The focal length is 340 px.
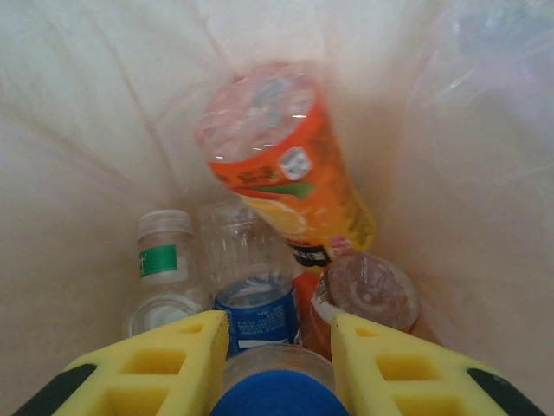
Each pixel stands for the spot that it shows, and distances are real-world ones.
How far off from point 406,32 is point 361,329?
123mm

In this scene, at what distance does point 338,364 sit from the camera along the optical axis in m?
0.08

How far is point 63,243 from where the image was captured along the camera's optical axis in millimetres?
204

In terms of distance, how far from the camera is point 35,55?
0.481ft

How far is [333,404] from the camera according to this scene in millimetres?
61

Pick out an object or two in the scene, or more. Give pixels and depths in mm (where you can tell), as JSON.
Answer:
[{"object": "green-tagged bottle", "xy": [164, 260], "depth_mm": 248}, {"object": "orange-wrapped bottle", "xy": [290, 173]}, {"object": "liner", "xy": [485, 130], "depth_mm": 129}, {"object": "blue-marked bottle", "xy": [268, 399], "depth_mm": 54}]

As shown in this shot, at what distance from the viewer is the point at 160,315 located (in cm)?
22.9

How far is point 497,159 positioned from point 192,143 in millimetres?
183

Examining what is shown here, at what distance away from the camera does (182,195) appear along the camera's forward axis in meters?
0.28

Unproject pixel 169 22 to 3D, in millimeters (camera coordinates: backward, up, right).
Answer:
(-161, 88, -51)

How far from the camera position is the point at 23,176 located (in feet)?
0.55

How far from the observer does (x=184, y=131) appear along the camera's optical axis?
22.7 centimetres

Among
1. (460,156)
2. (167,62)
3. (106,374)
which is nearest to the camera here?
(106,374)

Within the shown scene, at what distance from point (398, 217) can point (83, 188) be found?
0.641 ft

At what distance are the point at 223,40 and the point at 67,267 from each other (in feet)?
0.54

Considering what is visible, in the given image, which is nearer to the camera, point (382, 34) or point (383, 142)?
point (382, 34)

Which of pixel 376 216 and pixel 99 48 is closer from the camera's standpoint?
pixel 99 48

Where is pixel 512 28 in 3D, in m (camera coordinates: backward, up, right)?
(-0.106, 0.056, 0.075)
